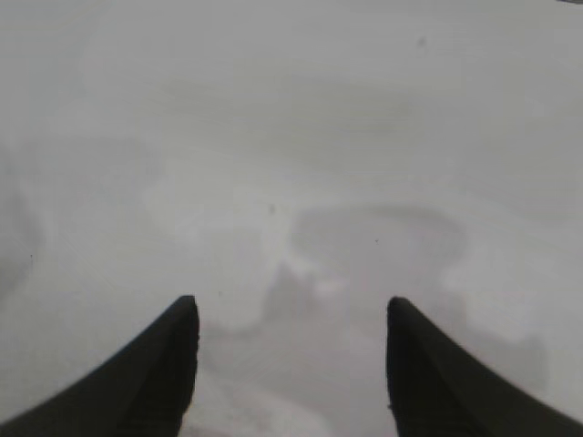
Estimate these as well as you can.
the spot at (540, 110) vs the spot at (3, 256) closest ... The spot at (540, 110).
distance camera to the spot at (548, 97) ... 9.0 inches.
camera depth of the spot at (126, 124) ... 10.5 inches.
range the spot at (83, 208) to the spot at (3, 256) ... 2.1 inches.
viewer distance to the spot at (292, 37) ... 10.2 inches.
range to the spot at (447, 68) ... 9.5 inches.
